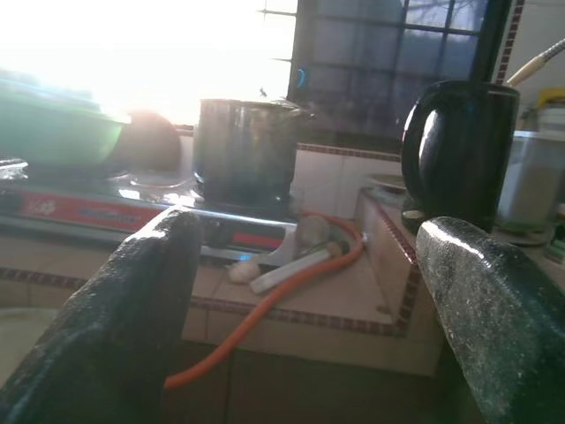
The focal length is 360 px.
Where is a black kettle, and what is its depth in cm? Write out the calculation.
Position in the image: (460, 124)
Opposite edges: (402, 148), (505, 166)
Size in the image = √((505 − 402)² + (166 − 148)²) = 105 px
Real size ≈ 16.8 cm
Depth = focal length × real size / size in the image = 360 × 16.8 / 105 = 57.6 cm
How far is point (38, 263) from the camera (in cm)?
56.2
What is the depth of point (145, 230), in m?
0.08
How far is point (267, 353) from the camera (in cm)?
54.2
